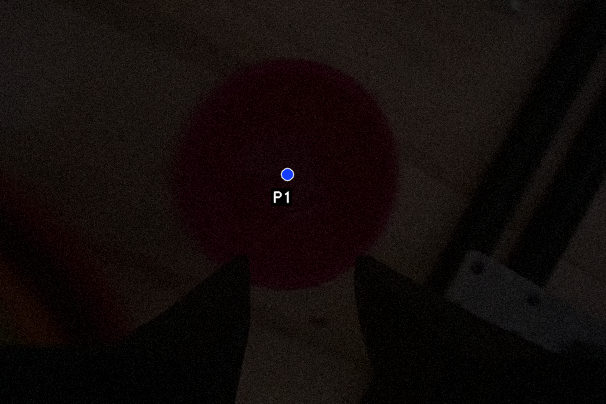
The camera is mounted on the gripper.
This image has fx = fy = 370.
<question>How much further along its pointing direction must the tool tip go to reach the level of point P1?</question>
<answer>Point P1 is 10.5 centimeters ahead.</answer>
